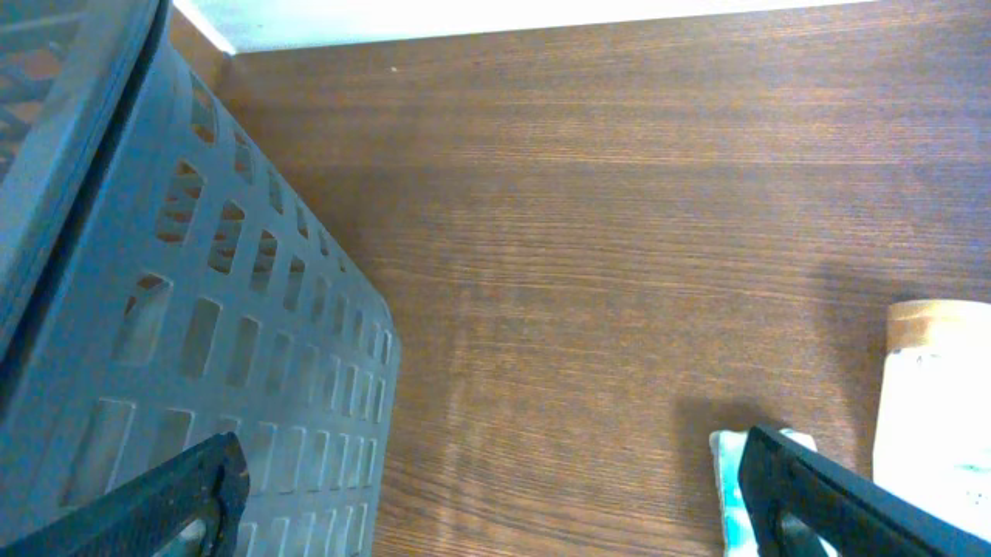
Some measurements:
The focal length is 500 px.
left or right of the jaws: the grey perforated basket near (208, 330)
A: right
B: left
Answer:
B
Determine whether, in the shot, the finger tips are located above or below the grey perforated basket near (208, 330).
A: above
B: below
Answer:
B
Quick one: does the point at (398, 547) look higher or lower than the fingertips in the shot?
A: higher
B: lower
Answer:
B
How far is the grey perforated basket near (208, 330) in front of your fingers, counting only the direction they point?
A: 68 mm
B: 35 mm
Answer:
A
